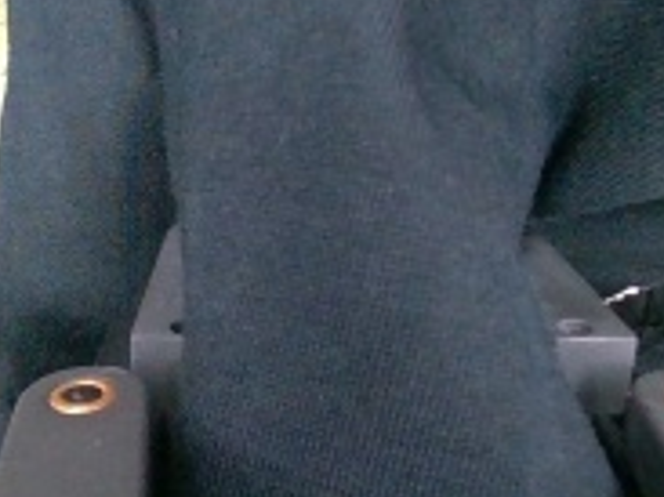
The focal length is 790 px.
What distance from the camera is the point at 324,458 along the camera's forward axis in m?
0.070

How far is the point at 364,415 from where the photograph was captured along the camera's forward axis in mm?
70

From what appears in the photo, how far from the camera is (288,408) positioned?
73 millimetres

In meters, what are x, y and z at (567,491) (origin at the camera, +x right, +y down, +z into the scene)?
(0.020, 0.021, 0.068)

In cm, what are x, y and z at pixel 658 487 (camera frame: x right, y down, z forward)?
(2.8, 2.1, 6.9)

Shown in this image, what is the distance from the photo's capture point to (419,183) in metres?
0.078

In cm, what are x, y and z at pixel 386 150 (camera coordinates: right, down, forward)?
(0.5, -1.0, 7.8)

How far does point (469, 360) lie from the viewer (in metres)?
0.072

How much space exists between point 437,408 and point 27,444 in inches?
1.45

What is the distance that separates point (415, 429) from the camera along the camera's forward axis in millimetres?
69

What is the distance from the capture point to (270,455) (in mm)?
72

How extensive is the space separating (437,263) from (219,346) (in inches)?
0.90

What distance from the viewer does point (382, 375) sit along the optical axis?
0.234 feet

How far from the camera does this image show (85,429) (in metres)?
0.071

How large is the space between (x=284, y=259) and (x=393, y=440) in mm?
21
